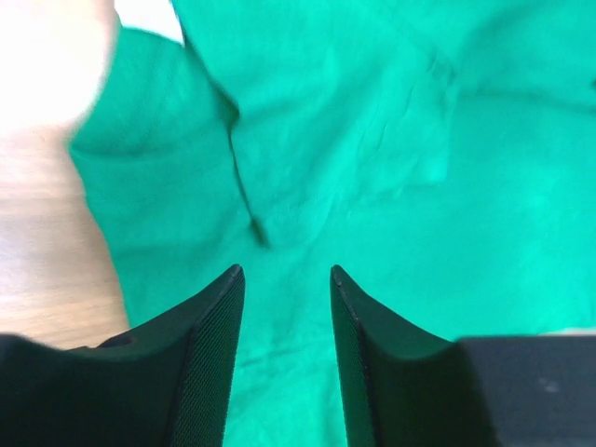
(1) How far in the gripper's pointing direction does the green cloth located at (402, 142) lie beyond the fingertips?
a: 5.3 in
b: 3.5 in
Solution: a
(2) Is the gripper to the left of the green cloth located at (402, 142) in the image?
a: No
b: Yes
Solution: b
